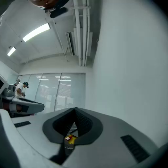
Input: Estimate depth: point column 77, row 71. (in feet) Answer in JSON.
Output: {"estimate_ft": 6.9}
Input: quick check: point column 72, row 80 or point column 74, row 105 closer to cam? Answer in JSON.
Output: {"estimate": "point column 74, row 105"}
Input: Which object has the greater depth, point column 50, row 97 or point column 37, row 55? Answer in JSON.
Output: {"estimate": "point column 37, row 55"}
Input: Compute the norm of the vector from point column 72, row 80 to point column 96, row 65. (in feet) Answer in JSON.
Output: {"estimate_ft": 3.5}
